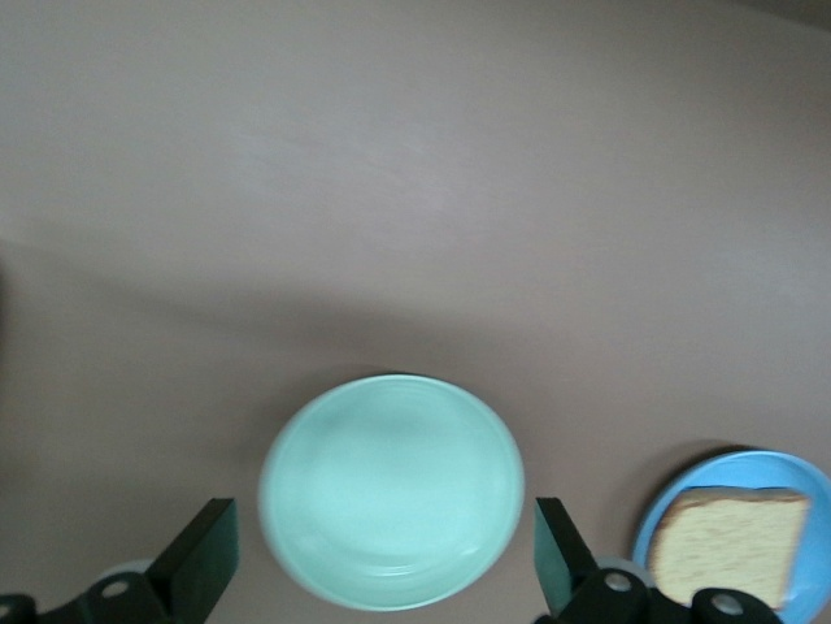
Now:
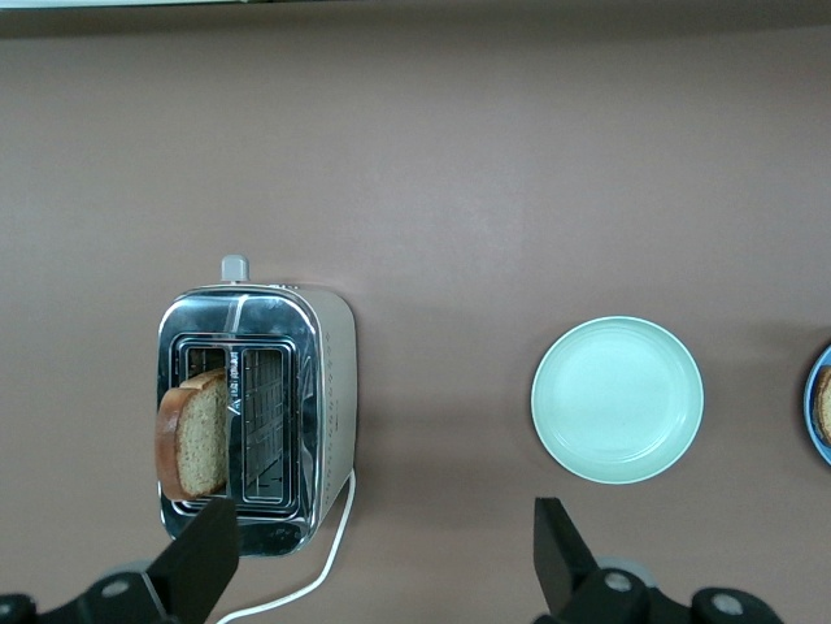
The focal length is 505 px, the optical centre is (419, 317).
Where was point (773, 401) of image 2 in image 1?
[605, 522]
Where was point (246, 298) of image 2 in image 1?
out of view
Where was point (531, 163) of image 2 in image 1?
[353, 100]
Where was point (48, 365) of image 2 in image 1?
out of view
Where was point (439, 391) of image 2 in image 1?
[132, 428]
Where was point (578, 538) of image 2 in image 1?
on the gripper
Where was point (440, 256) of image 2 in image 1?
[171, 215]
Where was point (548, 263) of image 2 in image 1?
[345, 268]
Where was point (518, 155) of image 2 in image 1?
[334, 80]
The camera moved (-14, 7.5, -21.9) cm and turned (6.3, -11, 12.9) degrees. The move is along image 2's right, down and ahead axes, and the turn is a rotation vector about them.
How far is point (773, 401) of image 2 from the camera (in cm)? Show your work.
Same point in image 1: (605, 522)
Lens distortion: small
Without the rotation = (605, 522) rotated by (-6.3, 11, -12.9) degrees = (795, 549)
Parallax in y = 549 - 401 = 148 px
Pixels from centre = 549 - 317 = 232 px
Depth = (focal length * move down - pixels from centre * move ahead) / parallax = (505 * 7.5 - 232 * (-21.9)) / 148 = (3787.5 - (-5080.8)) / 148 = 8868.3 / 148 = 59.9 cm
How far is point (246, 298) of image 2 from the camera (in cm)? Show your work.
Same point in image 1: out of view, so can't triangulate
Estimated depth: about 44.4 cm
